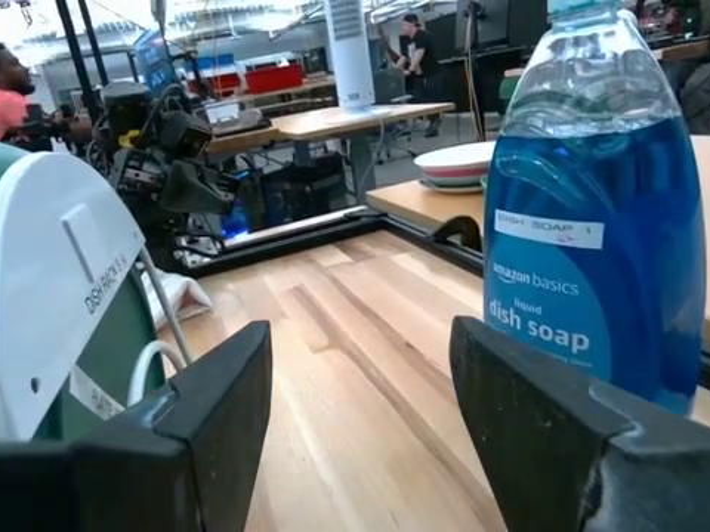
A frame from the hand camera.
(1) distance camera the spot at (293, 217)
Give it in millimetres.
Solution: 2916 millimetres
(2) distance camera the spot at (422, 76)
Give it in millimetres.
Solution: 4692 millimetres
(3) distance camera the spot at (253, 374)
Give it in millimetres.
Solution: 89 millimetres
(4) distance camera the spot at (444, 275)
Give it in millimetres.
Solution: 602 millimetres
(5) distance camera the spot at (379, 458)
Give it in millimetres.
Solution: 329 millimetres
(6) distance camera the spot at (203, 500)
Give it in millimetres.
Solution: 67 millimetres
